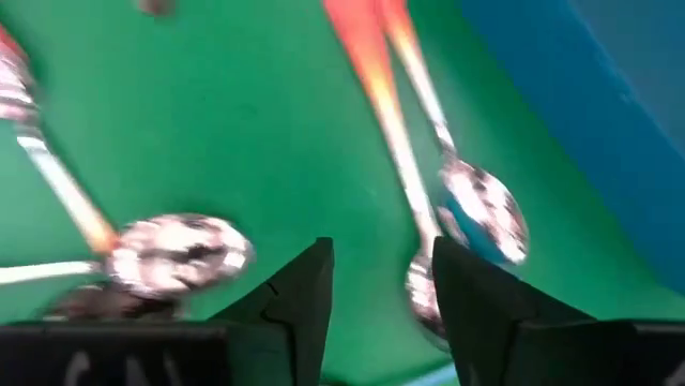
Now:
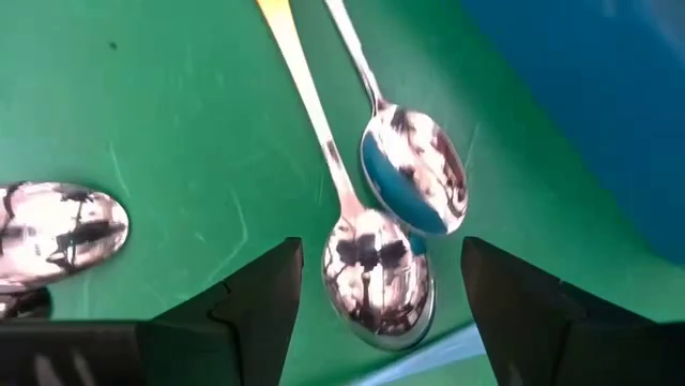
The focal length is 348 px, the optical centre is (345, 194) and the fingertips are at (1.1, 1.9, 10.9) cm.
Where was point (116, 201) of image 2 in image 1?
[236, 229]
